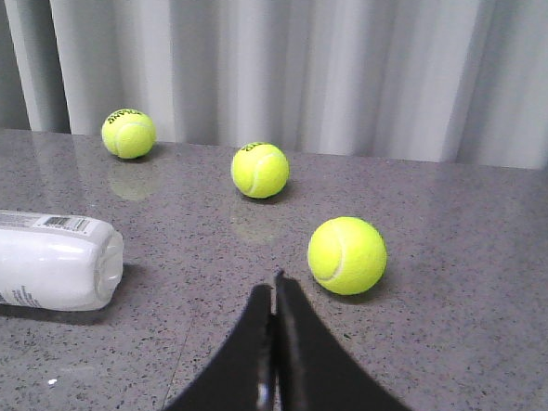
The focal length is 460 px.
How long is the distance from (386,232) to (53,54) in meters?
0.536

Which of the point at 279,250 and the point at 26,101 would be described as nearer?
the point at 279,250

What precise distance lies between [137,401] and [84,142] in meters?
0.467

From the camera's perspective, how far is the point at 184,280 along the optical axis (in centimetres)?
40.8

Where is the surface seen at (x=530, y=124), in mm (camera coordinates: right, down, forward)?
(360, -114, 648)

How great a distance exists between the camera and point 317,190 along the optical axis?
0.572 metres

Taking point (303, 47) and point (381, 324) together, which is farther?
point (303, 47)

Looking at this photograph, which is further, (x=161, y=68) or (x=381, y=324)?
(x=161, y=68)

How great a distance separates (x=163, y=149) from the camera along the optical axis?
659 millimetres

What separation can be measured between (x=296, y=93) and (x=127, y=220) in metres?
0.314

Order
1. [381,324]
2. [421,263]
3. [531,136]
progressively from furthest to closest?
[531,136] → [421,263] → [381,324]

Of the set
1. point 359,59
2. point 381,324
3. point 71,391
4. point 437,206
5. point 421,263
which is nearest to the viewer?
point 71,391

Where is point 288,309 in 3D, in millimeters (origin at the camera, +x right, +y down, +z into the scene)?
(3, 22, 97)

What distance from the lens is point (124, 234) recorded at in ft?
1.527

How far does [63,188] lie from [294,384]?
534 millimetres

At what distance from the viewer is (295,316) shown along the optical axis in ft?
0.309

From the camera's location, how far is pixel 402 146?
689 mm

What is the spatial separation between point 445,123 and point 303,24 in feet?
0.793

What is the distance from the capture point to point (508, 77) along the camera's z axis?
63.3 centimetres

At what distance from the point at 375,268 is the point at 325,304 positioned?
0.172ft

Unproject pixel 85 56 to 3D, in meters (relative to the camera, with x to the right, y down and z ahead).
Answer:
(-0.267, -0.213, 0.645)

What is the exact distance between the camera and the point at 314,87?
0.654 meters

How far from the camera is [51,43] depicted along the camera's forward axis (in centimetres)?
65.5
